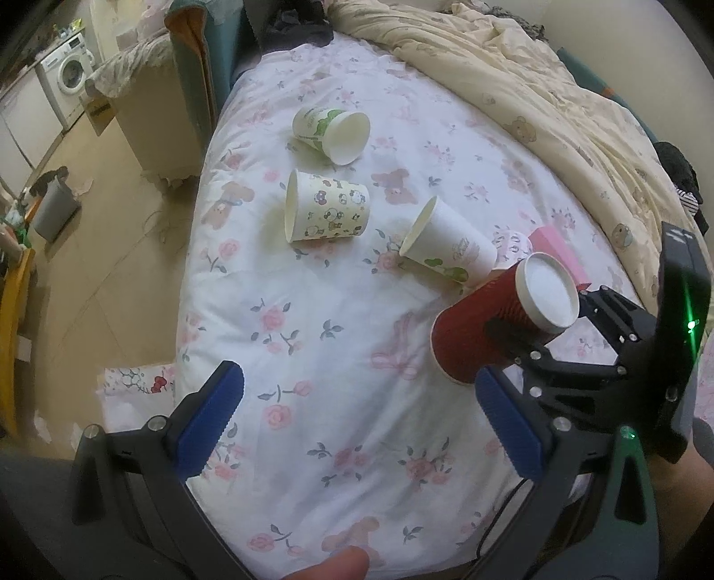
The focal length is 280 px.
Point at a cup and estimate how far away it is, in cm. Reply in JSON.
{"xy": [321, 206], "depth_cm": 22.3}
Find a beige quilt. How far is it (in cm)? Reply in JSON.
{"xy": [554, 130], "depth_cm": 37.1}
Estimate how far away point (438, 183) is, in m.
0.337
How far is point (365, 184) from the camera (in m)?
0.311
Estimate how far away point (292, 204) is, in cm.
23.8
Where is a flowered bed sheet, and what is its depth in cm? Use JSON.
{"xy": [348, 440], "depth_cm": 19.4}
